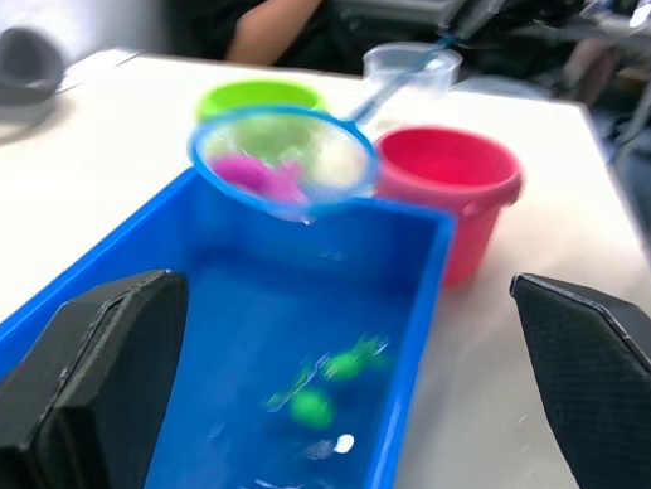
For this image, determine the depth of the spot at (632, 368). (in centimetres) 6.4 cm
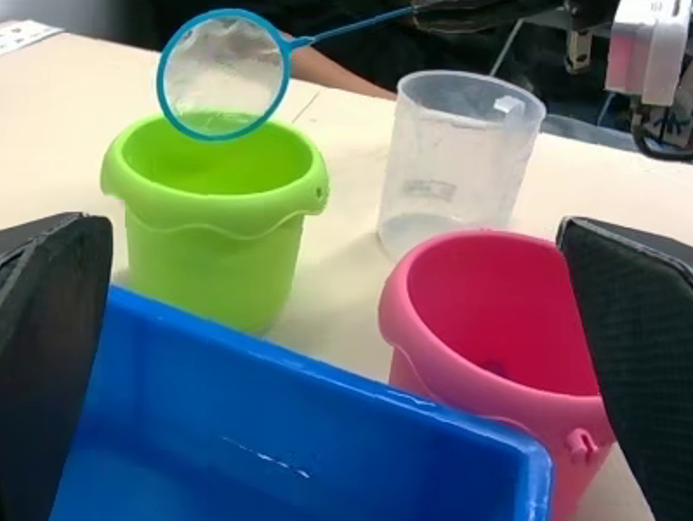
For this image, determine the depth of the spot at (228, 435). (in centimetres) 27.9 cm
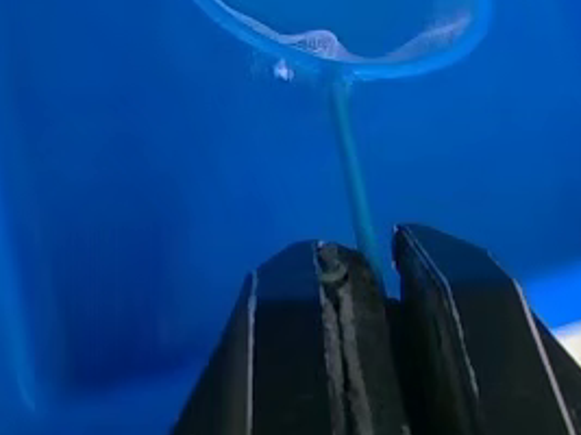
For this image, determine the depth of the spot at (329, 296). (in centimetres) 7.6 cm
